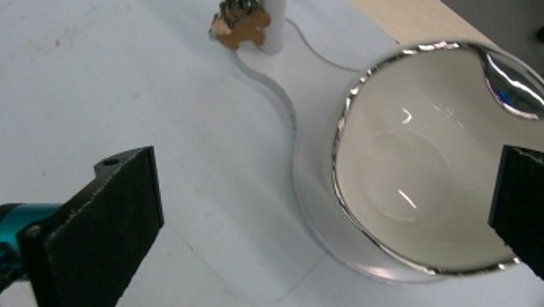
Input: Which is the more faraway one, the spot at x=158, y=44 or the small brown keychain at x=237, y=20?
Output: Between the spot at x=158, y=44 and the small brown keychain at x=237, y=20, the more distant from the lens is the spot at x=158, y=44.
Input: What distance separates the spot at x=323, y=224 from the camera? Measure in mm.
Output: The camera is separated from the spot at x=323, y=224 by 249 mm.
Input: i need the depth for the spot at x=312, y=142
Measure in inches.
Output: Looking through the camera, the spot at x=312, y=142 is about 10.4 in away.
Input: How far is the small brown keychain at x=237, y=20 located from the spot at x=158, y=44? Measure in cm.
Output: The vector from the small brown keychain at x=237, y=20 to the spot at x=158, y=44 has a length of 10.1 cm.
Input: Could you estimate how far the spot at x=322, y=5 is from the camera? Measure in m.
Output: From the lens, the spot at x=322, y=5 is about 0.315 m away.
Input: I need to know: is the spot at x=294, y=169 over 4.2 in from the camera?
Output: Yep
